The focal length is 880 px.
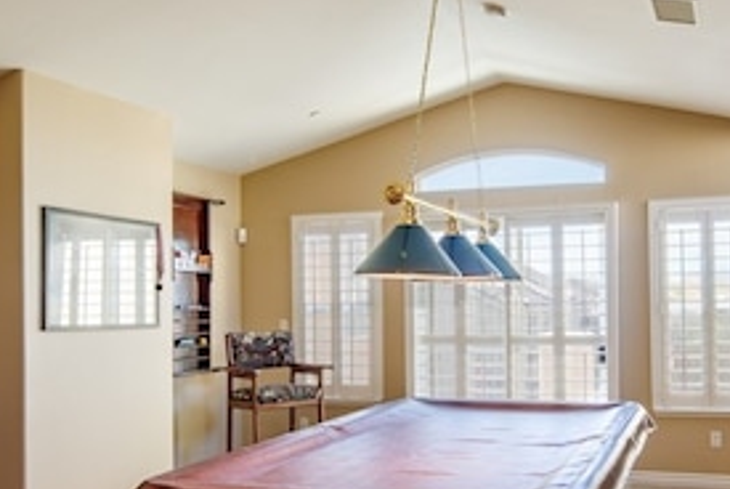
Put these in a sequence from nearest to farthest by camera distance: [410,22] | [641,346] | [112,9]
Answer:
[112,9] → [410,22] → [641,346]

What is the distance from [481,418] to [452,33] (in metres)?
2.46

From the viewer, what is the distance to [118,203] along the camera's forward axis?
5.22 meters

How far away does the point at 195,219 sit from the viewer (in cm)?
697

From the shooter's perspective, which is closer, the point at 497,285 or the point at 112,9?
the point at 112,9

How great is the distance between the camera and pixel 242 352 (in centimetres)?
659

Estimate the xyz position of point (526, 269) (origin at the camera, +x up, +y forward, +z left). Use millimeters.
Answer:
(-203, 6611, -1244)

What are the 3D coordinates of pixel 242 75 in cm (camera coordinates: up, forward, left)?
(99, 536, 72)

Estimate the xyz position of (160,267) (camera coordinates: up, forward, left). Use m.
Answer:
(-0.15, 5.52, 1.26)

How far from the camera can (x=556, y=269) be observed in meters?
6.52

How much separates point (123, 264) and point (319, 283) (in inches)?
88.2

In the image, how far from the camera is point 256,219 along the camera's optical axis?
7.44 metres

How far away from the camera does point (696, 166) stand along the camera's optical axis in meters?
6.22

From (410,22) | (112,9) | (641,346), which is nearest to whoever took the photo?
(112,9)

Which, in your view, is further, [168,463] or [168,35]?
[168,463]

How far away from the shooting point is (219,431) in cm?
691

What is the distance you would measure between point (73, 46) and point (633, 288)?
407 centimetres

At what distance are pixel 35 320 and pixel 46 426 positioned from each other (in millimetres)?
558

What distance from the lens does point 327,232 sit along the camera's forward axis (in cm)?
717

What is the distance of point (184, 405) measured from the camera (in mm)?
6553

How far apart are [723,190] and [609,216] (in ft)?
2.67

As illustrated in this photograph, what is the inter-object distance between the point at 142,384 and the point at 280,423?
2.11 m

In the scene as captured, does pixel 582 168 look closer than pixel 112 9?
No
